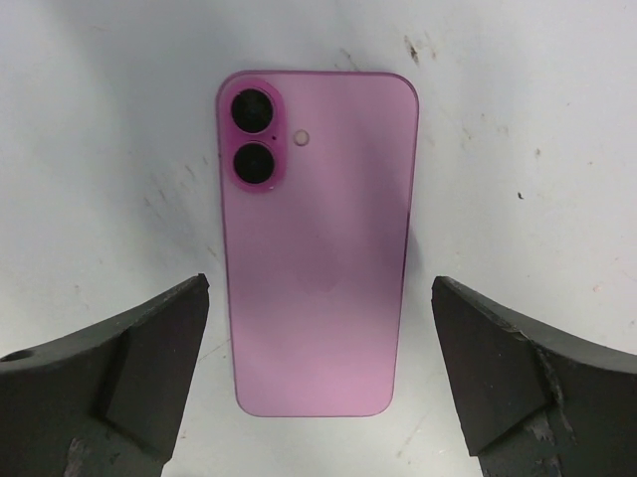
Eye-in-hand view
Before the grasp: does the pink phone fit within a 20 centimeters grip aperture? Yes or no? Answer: yes
